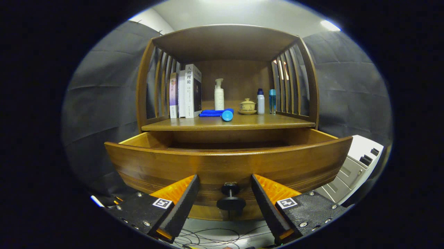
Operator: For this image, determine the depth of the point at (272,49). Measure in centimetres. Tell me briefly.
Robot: The distance from the camera to the point at (272,49) is 37.2 cm.
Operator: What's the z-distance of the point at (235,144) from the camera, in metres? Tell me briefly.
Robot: The point at (235,144) sits 0.449 m from the camera.
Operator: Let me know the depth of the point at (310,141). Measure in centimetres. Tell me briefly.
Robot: The distance between the lens and the point at (310,141) is 26.6 cm.
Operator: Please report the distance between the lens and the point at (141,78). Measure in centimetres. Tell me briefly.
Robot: Measured from the camera, the point at (141,78) is 24.2 cm away.
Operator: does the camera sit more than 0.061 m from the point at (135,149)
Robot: yes
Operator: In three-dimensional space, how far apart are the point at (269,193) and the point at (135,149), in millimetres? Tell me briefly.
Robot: The Euclidean distance from the point at (269,193) to the point at (135,149) measures 200 mm.
